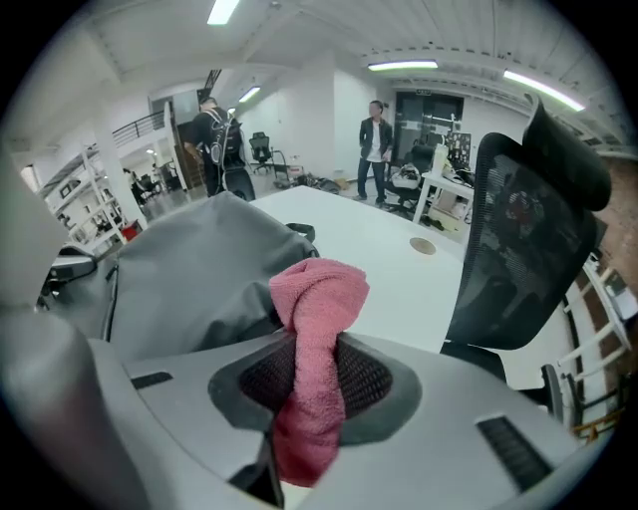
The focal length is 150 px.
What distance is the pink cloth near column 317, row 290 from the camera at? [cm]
approximately 9.0 cm
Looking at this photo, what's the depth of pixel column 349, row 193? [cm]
approximately 281.2 cm
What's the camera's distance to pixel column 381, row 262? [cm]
approximately 25.0 cm
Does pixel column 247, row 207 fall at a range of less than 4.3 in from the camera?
no
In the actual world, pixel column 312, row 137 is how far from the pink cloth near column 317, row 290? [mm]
approximately 3625 mm
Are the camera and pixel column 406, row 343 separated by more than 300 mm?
no
